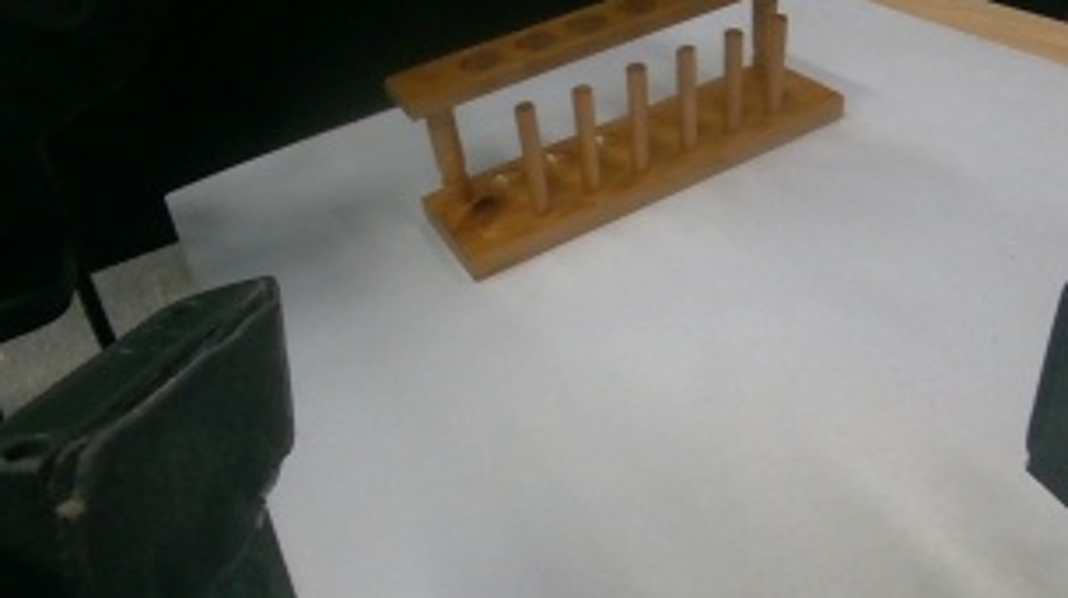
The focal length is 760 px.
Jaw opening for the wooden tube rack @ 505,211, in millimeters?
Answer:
Maybe 104 millimeters.
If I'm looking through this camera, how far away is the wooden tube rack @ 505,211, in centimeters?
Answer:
38.7 centimeters from the camera.
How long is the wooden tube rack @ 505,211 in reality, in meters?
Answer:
About 0.198 meters.
